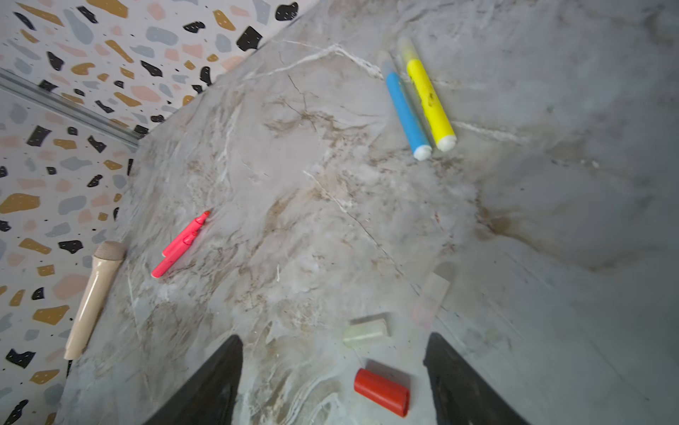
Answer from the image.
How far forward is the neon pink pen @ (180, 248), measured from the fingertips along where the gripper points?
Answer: Approx. 0.252 m.
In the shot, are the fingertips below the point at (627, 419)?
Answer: No.
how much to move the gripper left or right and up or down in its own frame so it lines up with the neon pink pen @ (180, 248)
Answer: Move 0.250 m left and 0.133 m down.
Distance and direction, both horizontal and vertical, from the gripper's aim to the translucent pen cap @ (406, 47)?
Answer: Adjust 0.073 m right and 0.119 m up.
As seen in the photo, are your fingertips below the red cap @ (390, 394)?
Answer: No.
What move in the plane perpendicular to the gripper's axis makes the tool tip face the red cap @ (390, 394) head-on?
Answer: I'd say 0.038 m right and 0.093 m down.
